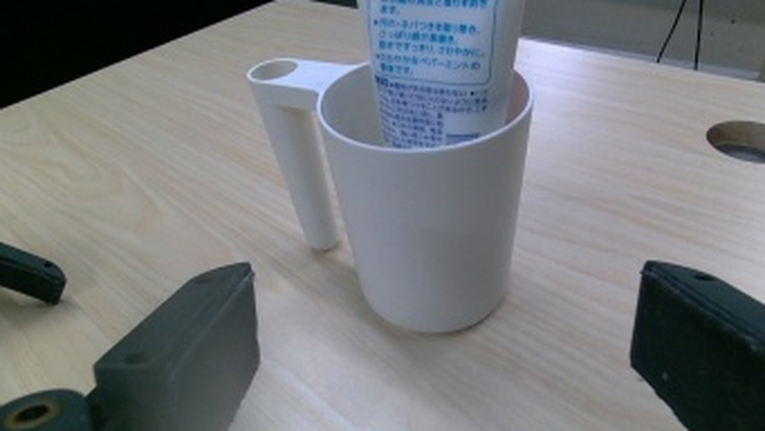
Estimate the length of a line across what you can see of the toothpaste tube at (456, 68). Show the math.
Physical span: about 4.6 cm
Endpoints: (371, 68), (512, 68)
Apparent span = 512 - 371 = 141 px
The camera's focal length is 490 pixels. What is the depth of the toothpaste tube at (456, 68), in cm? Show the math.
Distance from the camera = focal length * physical span / apparent span = 490 * 4.6 / 141 = 16.0 cm
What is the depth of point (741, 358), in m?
0.07
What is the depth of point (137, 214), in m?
0.30
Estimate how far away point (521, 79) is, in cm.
17.0
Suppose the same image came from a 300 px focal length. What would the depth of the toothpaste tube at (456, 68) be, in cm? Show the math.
Distance from the camera = focal length * physical span / apparent span = 300 * 4.6 / 141 = 9.8 cm
